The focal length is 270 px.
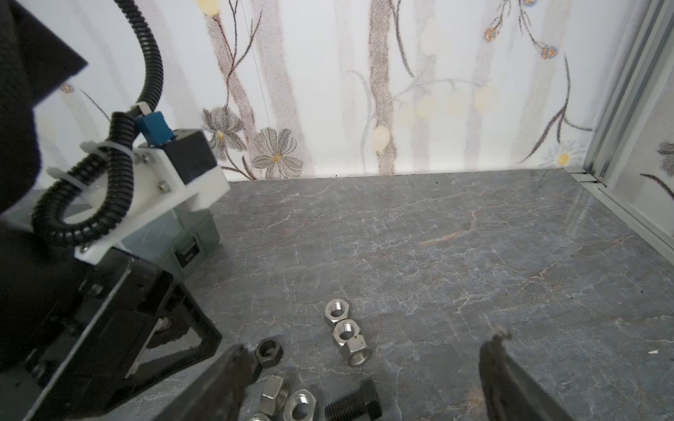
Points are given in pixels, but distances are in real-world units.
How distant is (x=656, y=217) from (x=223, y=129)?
0.723m

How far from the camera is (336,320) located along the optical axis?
0.267 metres

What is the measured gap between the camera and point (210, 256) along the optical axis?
1.263ft

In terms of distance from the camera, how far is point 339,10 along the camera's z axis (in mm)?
403

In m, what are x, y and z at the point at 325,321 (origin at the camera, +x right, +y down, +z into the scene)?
(-0.010, 0.106, 0.278)

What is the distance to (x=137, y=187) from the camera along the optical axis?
6.40 inches

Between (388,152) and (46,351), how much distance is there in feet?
1.538

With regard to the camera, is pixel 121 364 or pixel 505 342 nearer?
pixel 121 364

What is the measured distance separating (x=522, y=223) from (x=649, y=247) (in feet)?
0.430

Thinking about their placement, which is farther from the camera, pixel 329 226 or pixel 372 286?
pixel 329 226

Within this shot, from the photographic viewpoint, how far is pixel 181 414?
7.6cm

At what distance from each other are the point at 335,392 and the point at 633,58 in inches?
23.19

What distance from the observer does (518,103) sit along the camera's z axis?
0.438 m

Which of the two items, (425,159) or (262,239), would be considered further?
(425,159)

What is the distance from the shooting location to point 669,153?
34.9 centimetres

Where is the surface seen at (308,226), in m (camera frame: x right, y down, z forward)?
(-0.040, 0.023, 0.411)

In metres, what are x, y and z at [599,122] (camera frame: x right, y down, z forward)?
(0.464, -0.144, 0.439)

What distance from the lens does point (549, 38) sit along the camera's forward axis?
390 millimetres

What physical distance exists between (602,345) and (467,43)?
15.78 inches

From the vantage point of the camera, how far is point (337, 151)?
0.515m

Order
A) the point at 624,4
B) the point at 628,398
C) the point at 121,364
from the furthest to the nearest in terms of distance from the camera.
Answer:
the point at 624,4, the point at 628,398, the point at 121,364

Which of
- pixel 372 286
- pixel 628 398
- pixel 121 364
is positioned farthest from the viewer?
pixel 372 286

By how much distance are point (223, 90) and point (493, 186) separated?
0.485 meters
